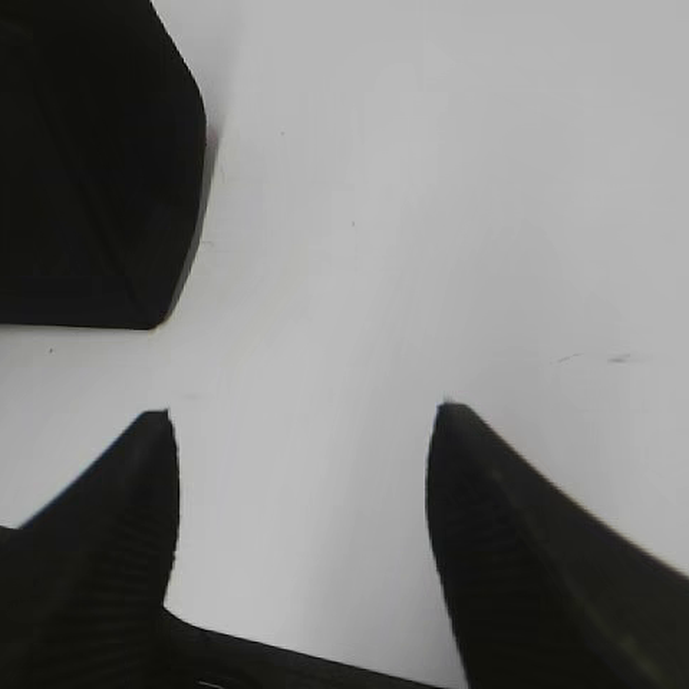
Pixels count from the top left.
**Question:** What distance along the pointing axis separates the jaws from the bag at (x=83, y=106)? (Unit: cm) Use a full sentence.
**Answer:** The gripper's remaining advance to be level with the bag at (x=83, y=106) is 23.0 cm.

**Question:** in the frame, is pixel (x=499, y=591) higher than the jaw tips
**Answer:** No.

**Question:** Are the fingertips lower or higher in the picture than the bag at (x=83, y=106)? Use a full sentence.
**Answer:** The fingertips are lower in the picture.

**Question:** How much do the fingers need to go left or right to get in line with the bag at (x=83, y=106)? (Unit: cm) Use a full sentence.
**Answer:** For the fingers to line up with the bag at (x=83, y=106), the hand should shift 9.4 cm left.

